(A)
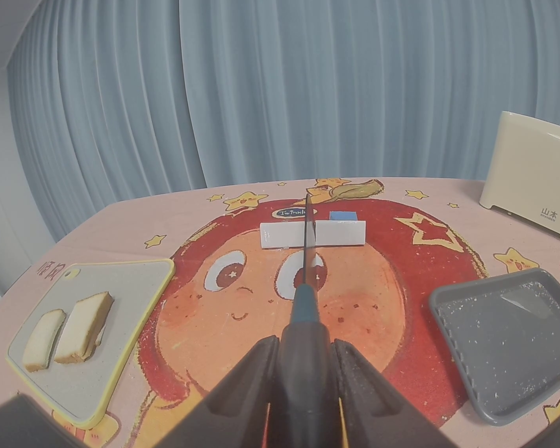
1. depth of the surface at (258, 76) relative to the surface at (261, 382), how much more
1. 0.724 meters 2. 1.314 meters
1
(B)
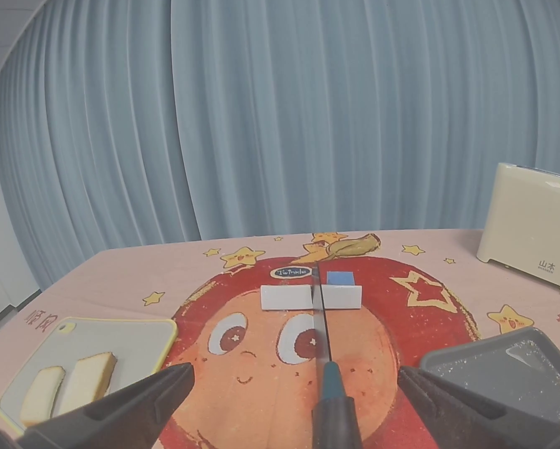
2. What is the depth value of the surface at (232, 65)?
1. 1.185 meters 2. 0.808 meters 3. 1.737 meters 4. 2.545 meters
2
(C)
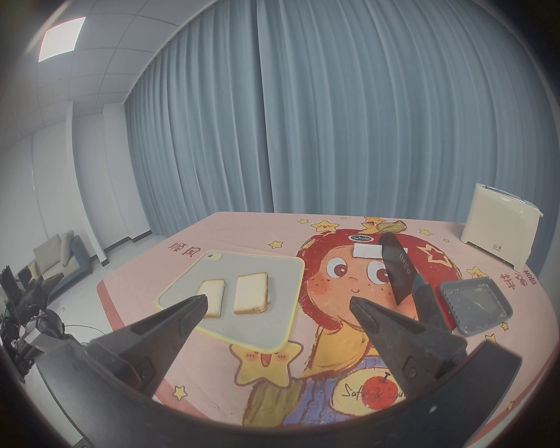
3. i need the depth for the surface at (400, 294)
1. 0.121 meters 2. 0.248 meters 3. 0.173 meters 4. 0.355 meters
3
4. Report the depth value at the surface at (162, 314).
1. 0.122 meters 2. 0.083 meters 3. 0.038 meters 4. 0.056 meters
4
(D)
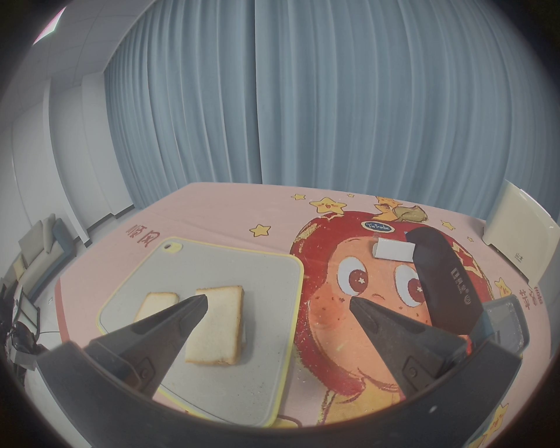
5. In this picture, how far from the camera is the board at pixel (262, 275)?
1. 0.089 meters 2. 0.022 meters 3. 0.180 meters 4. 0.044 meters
3
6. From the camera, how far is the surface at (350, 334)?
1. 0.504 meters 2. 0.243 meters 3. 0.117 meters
3
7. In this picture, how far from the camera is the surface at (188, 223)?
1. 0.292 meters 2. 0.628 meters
1
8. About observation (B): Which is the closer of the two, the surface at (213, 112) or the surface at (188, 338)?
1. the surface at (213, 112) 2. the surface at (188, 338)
2
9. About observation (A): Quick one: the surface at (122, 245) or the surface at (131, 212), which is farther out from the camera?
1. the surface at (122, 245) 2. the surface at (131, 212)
2
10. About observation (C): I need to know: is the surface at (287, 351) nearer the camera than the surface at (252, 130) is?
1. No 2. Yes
2
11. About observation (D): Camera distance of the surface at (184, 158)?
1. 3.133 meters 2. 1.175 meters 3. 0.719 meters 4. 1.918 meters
2
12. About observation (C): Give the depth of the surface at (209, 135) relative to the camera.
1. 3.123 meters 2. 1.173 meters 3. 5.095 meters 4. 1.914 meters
2
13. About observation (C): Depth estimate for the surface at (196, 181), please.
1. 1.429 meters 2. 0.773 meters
1
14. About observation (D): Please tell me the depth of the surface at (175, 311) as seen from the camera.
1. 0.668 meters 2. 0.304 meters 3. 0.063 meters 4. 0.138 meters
3
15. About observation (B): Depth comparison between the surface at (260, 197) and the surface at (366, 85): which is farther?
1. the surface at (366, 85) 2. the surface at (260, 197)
2
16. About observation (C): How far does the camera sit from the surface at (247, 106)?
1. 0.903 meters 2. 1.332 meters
1
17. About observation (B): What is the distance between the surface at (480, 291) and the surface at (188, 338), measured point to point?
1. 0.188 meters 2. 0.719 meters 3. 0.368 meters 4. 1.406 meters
3
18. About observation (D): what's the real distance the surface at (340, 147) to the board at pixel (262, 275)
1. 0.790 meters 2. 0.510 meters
1
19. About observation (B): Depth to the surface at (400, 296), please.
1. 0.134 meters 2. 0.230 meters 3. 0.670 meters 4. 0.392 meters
2
